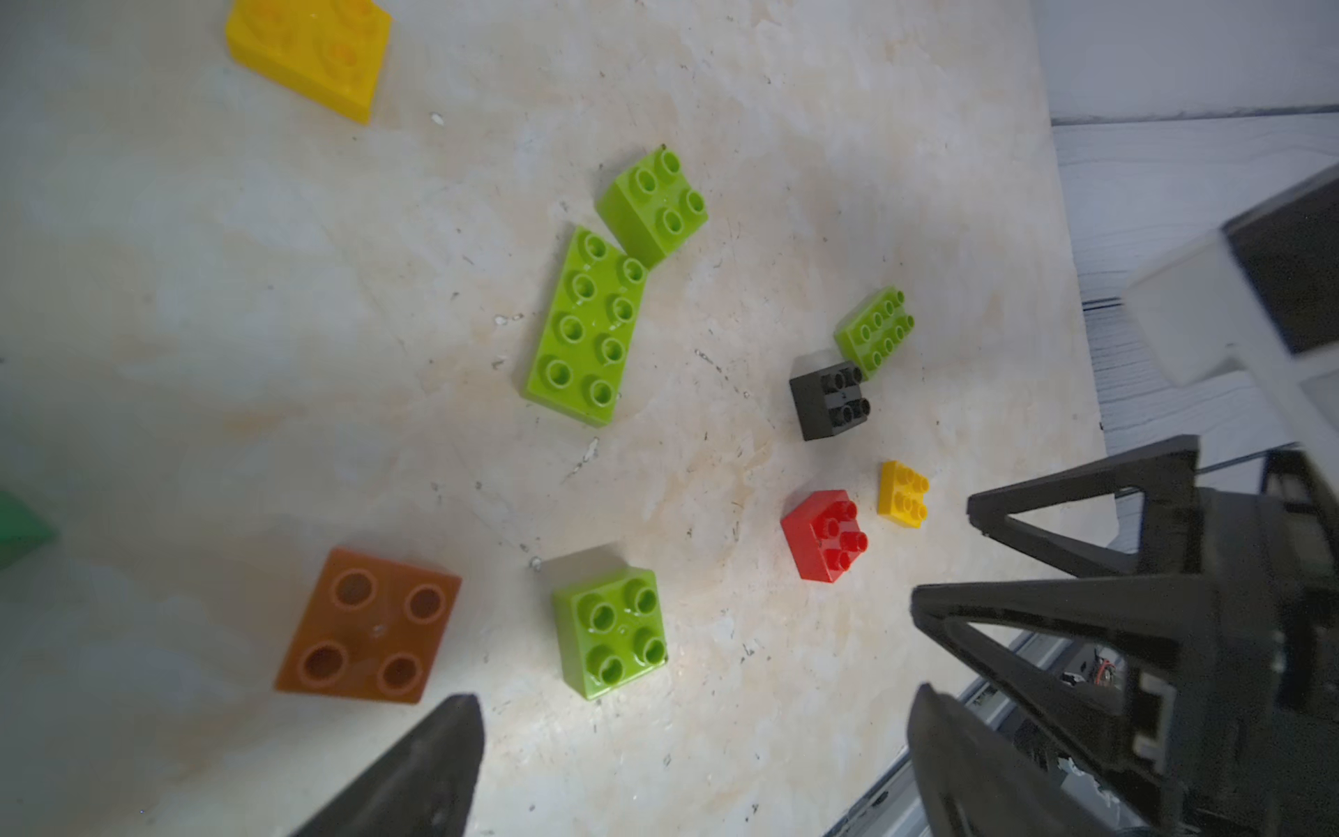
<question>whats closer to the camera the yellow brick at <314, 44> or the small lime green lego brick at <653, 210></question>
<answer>The yellow brick</answer>
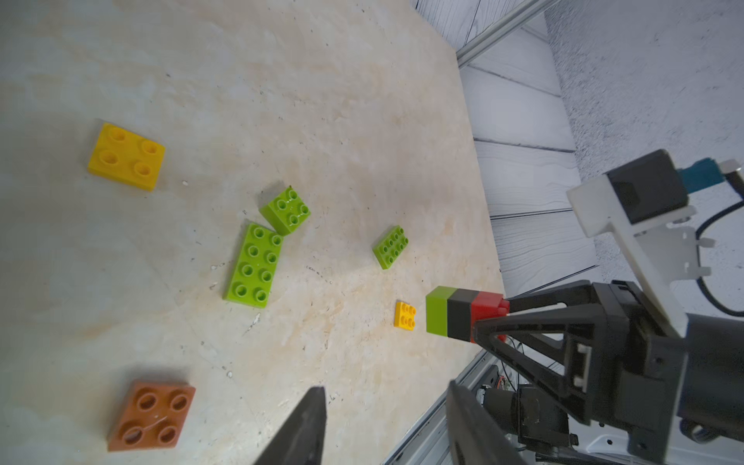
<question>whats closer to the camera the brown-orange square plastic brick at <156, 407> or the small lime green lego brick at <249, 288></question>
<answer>The brown-orange square plastic brick</answer>
